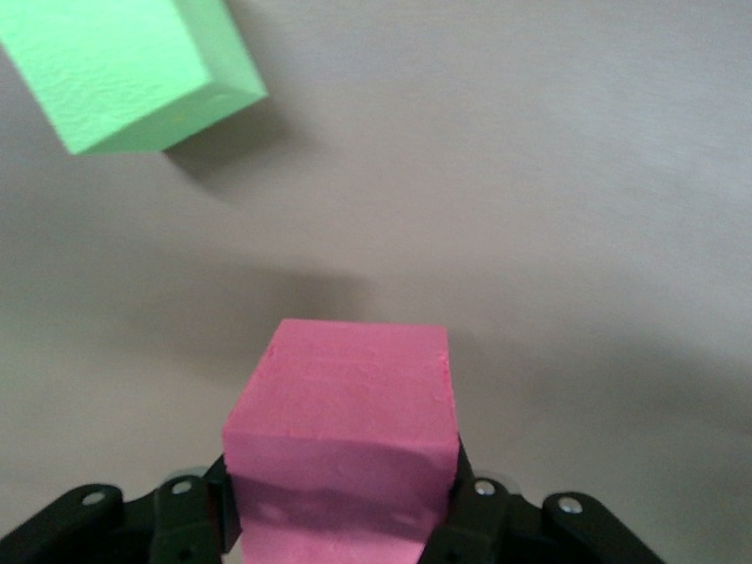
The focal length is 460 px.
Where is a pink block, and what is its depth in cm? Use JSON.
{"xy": [341, 435], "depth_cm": 10.9}
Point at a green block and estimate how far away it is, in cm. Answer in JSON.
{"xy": [126, 75], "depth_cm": 14.7}
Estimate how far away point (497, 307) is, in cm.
23.1
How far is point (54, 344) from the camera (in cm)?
25.4
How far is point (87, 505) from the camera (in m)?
0.104
